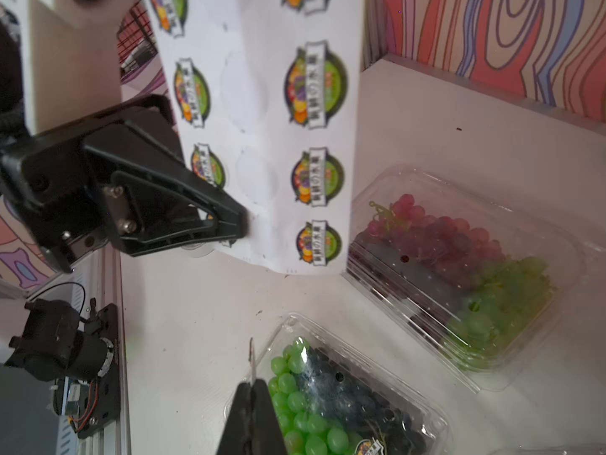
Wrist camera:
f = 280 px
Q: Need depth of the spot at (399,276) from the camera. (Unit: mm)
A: Estimated at 322 mm.
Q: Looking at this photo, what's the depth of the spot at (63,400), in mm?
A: About 397 mm from the camera.
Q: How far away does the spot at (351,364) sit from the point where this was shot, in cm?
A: 34 cm.
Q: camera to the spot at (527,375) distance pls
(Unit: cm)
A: Approximately 30 cm.
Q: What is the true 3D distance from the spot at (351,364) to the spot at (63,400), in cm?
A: Just about 47 cm.
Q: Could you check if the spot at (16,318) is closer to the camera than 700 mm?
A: Yes
